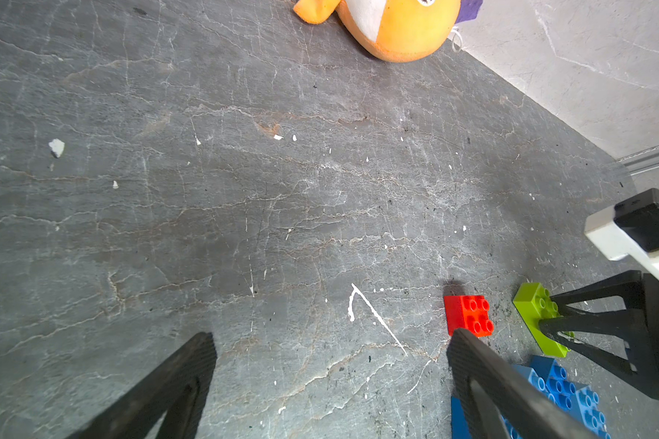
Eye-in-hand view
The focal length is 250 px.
If a hook dragged the small red plastic brick at [467, 308] horizontally until it lined up with the picture's centre, would it move right or left? left
With the camera held level facing north, which way from centre lies the lime-green brick at [533, 302], west or east? east
Would cropping away the left half of the photo leave the lime-green brick at [533, 302] in it? yes
